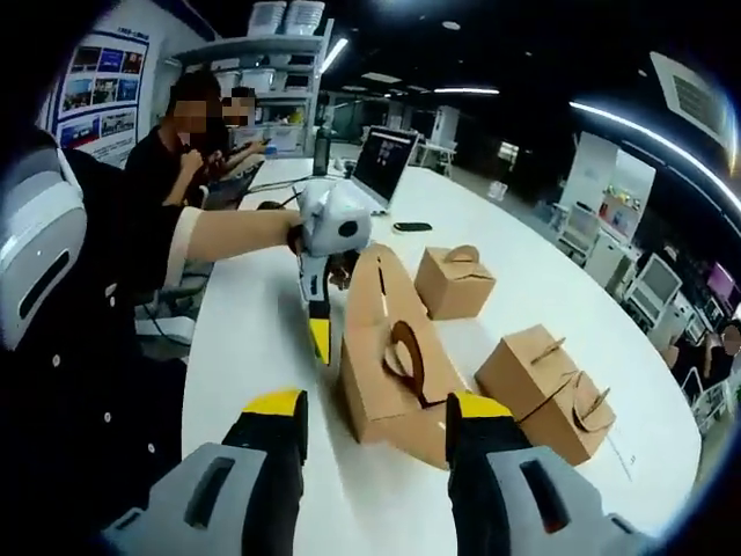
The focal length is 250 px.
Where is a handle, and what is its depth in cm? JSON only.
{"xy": [467, 254], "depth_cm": 37.4}
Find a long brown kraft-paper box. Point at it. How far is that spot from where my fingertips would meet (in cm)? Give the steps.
Where the fingertips would meet: at (396, 378), depth: about 12.8 cm
Long brown kraft-paper box: at (387, 411), depth: about 17.3 cm
Ahead = object depth - fingertip depth = 17.3 - 12.8 = 4.5 cm
Right of the fingertips: about -0.3 cm
Down from the fingertips: about 5.0 cm
Total distance = sqrt(ahead^2 + right^2 + down^2) = sqrt(4.5^2 + (-0.3)^2 + 5.0^2) = 6.7 cm
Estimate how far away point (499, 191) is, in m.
4.342
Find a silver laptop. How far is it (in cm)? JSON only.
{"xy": [387, 151], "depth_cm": 71.7}
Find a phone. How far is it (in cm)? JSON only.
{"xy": [402, 226], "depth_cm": 63.7}
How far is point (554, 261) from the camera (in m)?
0.702
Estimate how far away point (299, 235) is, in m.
0.327
